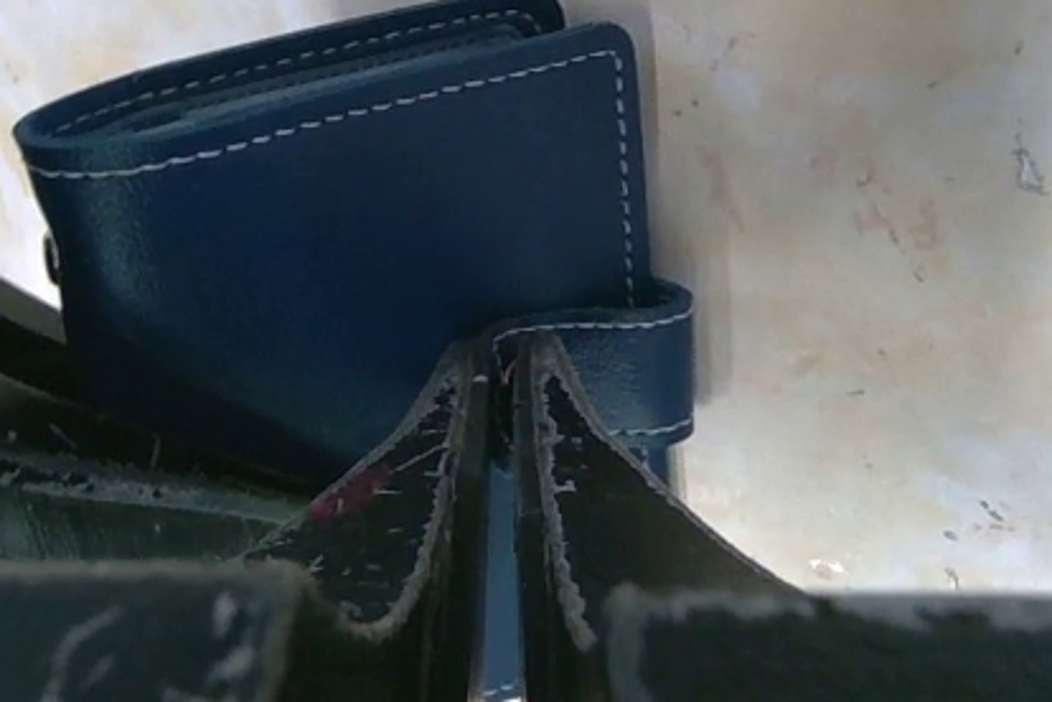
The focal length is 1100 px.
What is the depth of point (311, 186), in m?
0.13
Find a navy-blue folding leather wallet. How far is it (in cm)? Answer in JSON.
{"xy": [339, 194], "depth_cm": 13.0}
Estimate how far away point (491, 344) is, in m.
0.14
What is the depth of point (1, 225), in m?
0.26
